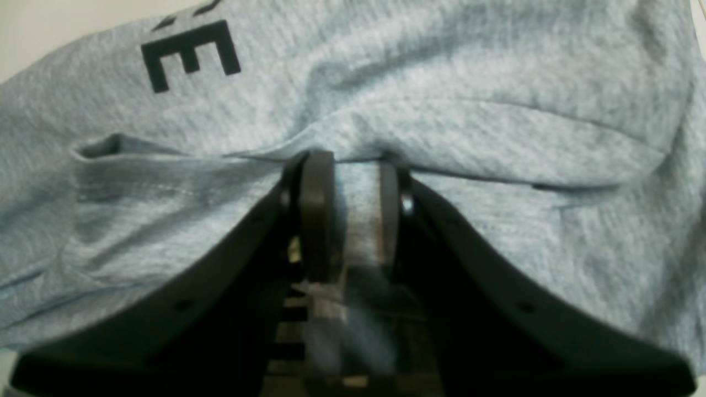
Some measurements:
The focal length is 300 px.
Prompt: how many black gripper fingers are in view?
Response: there are two.

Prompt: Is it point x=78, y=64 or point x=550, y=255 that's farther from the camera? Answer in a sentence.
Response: The farther one is point x=78, y=64.

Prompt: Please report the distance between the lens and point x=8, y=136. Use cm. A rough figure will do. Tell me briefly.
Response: Around 14 centimeters.

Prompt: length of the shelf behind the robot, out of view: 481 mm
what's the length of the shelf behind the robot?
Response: it's 481 mm long.

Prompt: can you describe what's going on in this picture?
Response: a crumpled piece of grey fabric with some dark lettering on it is spread over a pale surface. two black gripper fingers reach in from the bottom of the view, right up close to the folds.

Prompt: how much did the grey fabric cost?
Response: i can't tell the price from a photo.

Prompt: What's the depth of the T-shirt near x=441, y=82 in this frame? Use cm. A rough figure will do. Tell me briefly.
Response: Around 12 centimeters.

